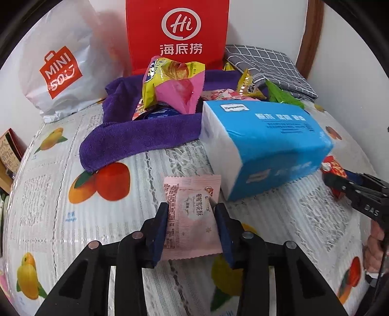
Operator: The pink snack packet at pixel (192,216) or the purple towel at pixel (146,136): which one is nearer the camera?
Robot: The pink snack packet.
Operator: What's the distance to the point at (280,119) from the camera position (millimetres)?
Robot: 127 mm.
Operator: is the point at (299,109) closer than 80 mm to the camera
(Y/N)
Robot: N.
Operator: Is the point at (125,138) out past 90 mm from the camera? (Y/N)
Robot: Y.
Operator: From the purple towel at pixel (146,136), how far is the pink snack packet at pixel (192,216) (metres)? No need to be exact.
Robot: 0.10 m.
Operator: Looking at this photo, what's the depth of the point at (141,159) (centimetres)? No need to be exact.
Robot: 16 cm.
